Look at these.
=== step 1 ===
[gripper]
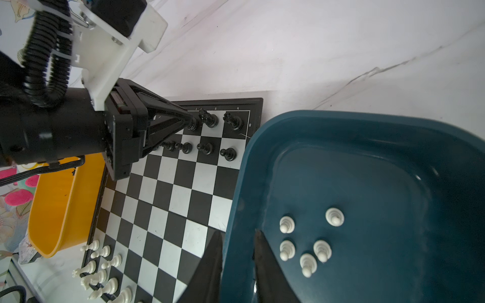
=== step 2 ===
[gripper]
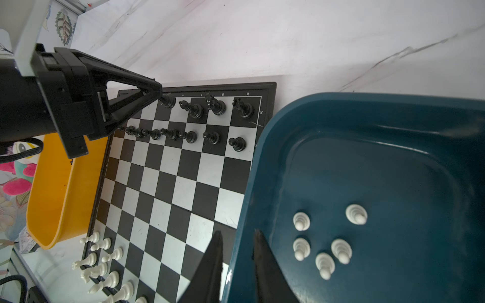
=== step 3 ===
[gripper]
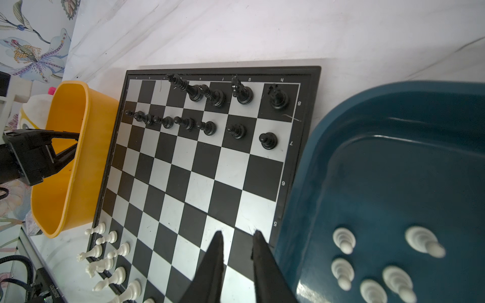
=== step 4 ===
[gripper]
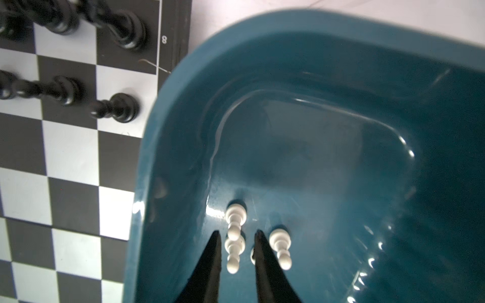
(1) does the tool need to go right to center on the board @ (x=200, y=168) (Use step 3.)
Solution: No.
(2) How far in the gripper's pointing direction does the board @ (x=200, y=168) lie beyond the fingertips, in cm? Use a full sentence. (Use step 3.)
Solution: Projected onto the approach axis, the distance from the fingertips to the board @ (x=200, y=168) comes to 10.7 centimetres.
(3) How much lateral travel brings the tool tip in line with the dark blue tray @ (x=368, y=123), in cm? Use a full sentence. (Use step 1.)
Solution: The lateral offset of the dark blue tray @ (x=368, y=123) from the gripper fingertips is 9.8 centimetres to the right.
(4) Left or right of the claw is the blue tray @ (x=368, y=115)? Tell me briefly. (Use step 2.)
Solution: The blue tray @ (x=368, y=115) is positioned to the gripper's right.
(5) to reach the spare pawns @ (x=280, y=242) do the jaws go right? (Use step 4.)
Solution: Yes.
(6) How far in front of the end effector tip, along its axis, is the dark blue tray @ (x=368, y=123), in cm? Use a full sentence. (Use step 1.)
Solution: Ignoring sideways offset, the dark blue tray @ (x=368, y=123) is ahead of the fingertips along the gripper's axis by 5.4 centimetres.
